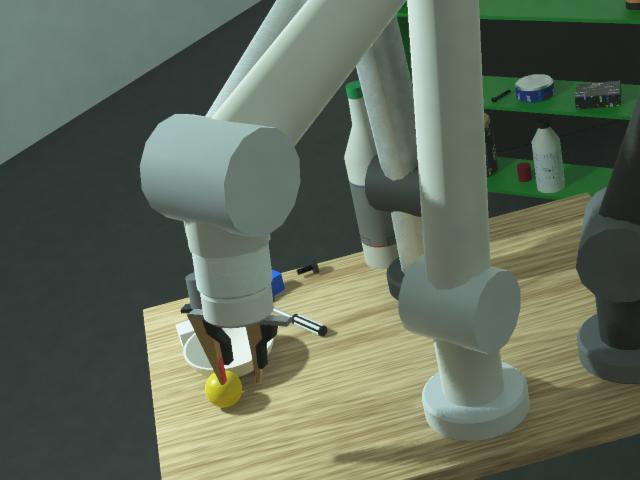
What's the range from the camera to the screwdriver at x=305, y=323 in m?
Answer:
about 1.85m
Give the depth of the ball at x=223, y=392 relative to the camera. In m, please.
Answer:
about 1.70m
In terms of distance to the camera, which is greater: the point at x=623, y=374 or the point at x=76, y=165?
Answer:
the point at x=76, y=165
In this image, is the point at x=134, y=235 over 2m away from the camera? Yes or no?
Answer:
yes
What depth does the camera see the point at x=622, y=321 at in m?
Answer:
about 1.59m
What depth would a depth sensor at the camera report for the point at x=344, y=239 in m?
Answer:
about 3.73m
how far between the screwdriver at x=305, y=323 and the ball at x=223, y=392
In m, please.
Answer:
about 0.21m
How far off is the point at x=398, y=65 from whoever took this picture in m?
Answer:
about 1.70m
